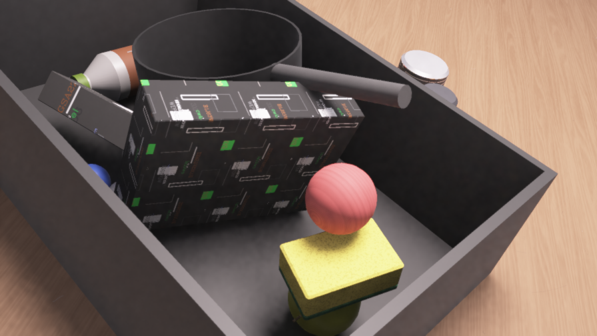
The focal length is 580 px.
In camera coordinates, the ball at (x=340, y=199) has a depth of fifty-one centimetres.
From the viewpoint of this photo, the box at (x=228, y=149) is fifty-six centimetres away.
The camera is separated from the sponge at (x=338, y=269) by fifty-three centimetres.
